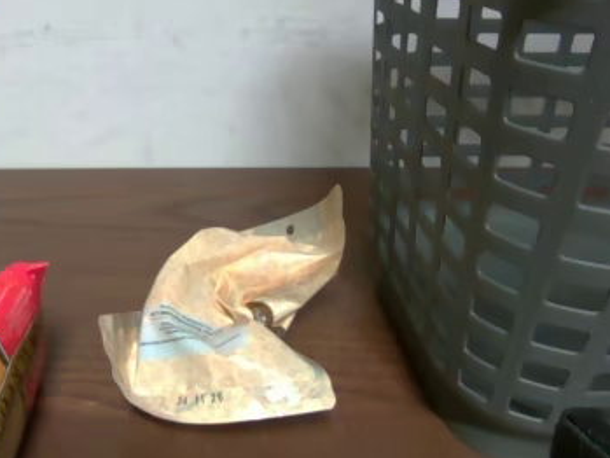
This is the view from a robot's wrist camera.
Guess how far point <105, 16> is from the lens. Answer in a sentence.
The estimated depth of point <105, 16> from the camera is 53.7 centimeters.
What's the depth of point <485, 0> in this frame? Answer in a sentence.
Relative to the camera, point <485, 0> sits at a depth of 21.6 centimeters.
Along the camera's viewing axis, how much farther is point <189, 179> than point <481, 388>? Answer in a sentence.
From the camera, point <189, 179> is more distant than point <481, 388> by 31.1 centimeters.
